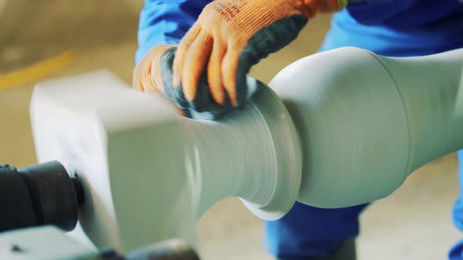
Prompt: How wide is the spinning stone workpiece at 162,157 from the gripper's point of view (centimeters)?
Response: Around 17.4 cm, I'd say.

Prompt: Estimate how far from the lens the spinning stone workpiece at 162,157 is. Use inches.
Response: 39.8 in from the camera.

